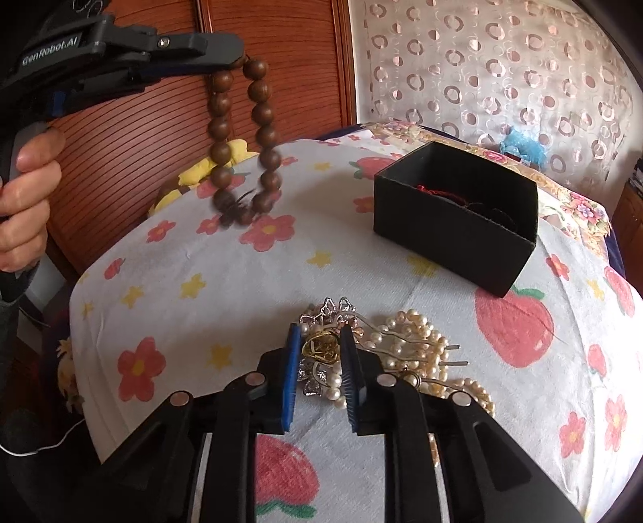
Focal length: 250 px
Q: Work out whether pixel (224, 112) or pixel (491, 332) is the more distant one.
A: pixel (491, 332)
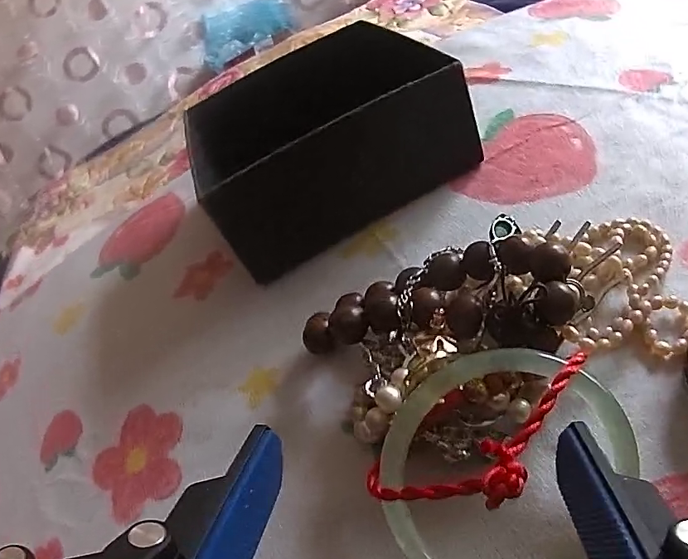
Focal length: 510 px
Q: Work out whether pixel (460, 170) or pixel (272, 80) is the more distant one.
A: pixel (272, 80)
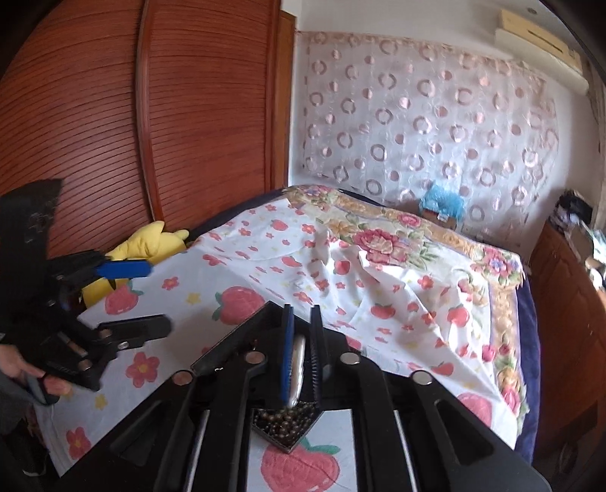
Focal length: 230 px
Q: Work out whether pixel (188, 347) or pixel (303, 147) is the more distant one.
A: pixel (303, 147)
